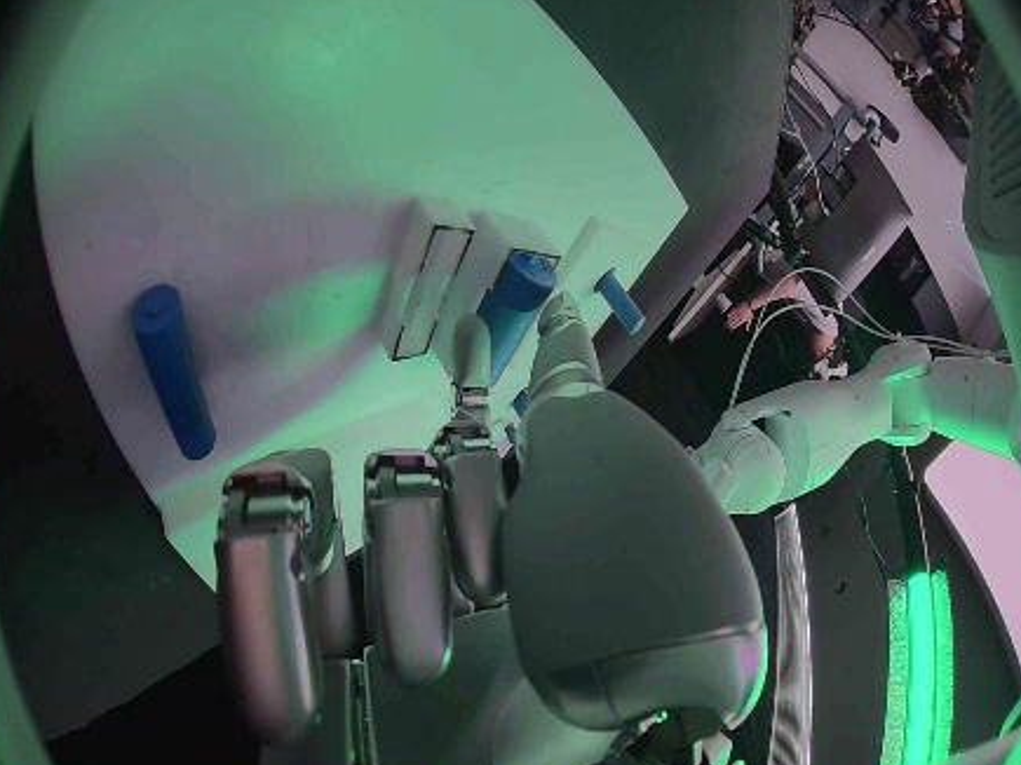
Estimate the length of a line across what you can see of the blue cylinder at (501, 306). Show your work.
Real size ≈ 2.2 cm
Opposite edges: (484, 296), (530, 323)
Size in the image = √((530 - 484)² + (323 - 296)²) = 53 px
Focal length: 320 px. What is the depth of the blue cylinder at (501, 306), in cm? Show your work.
Depth = focal length · real size / size in the image = 320 · 2.2 / 53 = 13.3 cm
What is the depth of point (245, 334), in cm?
7.7
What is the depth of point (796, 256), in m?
0.53
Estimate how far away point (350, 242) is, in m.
0.09
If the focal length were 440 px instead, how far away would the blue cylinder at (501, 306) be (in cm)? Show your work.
Depth = focal length · real size / size in the image = 440 · 2.2 / 53 = 18.3 cm
